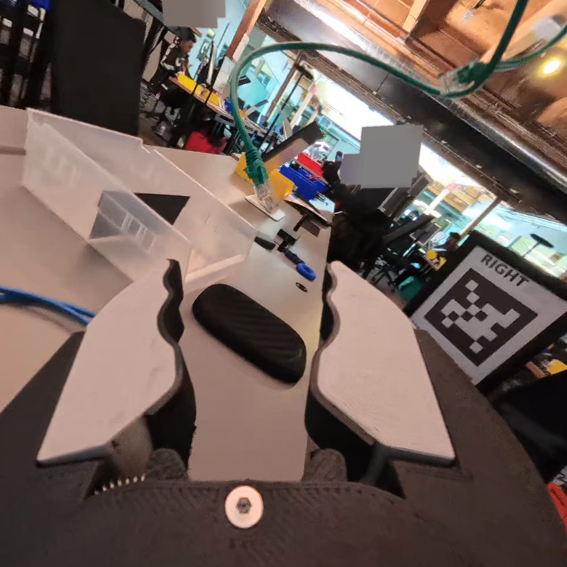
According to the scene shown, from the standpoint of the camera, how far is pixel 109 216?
0.375 meters

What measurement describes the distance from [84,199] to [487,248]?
76.5cm

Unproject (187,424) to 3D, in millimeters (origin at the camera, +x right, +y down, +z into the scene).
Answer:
(-86, 125, 275)

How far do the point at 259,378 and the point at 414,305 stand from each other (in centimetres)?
55.4

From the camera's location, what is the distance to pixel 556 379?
4.103 feet

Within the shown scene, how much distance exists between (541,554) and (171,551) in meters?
0.055

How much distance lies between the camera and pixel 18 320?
259 millimetres

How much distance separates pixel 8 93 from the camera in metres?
1.585

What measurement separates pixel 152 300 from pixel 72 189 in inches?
15.16

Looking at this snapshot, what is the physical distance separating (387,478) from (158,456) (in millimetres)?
43

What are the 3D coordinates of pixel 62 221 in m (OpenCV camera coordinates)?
(-0.300, -0.084, 0.404)

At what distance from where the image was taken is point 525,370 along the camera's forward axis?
2669mm

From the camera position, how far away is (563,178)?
5.417 metres

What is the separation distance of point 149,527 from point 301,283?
29.11 inches

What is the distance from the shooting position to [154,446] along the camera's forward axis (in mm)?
66

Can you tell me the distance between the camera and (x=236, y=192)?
1.293 metres

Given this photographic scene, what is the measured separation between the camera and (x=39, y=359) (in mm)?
245

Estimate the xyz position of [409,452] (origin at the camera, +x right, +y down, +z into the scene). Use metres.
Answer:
(0.024, 0.032, 0.063)
